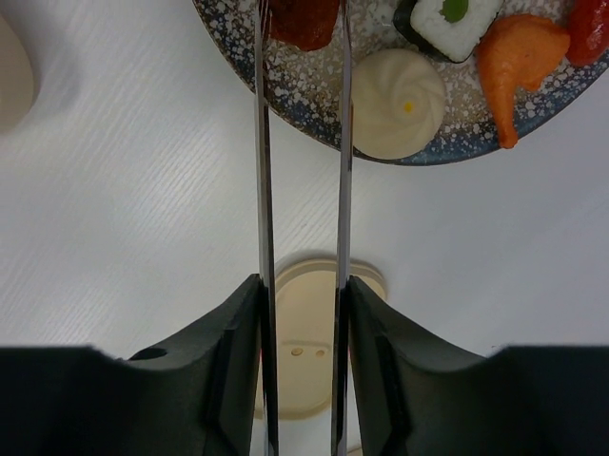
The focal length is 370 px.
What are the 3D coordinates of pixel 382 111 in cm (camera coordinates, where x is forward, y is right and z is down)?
(19.0, 3.8, -6.2)

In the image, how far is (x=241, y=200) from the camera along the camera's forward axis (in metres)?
0.251

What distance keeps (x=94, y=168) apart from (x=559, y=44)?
278 mm

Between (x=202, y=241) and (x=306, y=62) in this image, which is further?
(x=202, y=241)

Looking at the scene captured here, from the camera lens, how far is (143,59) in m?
0.200

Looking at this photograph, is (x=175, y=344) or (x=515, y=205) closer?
(x=175, y=344)

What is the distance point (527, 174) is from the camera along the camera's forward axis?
0.277 m

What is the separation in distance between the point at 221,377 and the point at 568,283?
1.238 ft

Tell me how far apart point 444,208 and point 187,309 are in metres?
0.212

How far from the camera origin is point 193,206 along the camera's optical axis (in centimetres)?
24.8

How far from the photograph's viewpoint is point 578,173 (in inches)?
11.19

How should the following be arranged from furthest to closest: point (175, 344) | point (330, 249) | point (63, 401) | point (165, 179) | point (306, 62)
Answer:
point (330, 249), point (165, 179), point (306, 62), point (175, 344), point (63, 401)

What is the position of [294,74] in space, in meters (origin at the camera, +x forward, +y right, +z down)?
(0.206, -0.008, -0.087)

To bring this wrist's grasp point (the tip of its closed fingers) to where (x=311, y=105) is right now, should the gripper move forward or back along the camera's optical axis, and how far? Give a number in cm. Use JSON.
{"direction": "forward", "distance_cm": 6.4}

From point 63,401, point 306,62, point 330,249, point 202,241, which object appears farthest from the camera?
point 330,249

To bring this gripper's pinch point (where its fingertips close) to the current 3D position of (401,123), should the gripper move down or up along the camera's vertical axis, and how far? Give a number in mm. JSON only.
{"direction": "up", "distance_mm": 76}

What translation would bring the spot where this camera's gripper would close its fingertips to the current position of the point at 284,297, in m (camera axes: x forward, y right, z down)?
(0.137, -0.016, 0.031)

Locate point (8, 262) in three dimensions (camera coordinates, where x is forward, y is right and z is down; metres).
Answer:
(0.246, -0.200, 0.020)

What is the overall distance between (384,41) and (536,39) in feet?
0.267

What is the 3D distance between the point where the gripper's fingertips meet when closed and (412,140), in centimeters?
10.4

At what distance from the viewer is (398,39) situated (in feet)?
0.682

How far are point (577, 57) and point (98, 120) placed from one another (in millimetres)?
278

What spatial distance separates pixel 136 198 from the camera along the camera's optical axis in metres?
0.238

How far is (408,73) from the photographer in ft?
0.611

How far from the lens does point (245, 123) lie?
0.226 meters

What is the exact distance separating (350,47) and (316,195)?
9.5 cm
